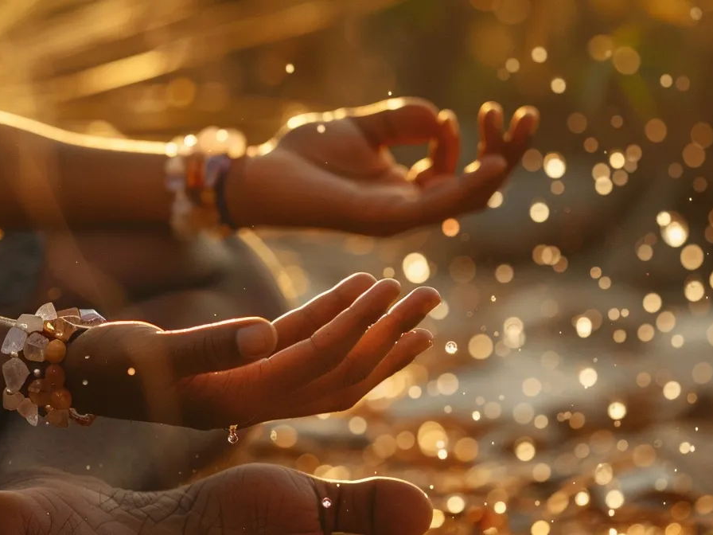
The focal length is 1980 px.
| lens-to-beaded bracelet near (44, 364) distance (centimetres) | 103.0 |
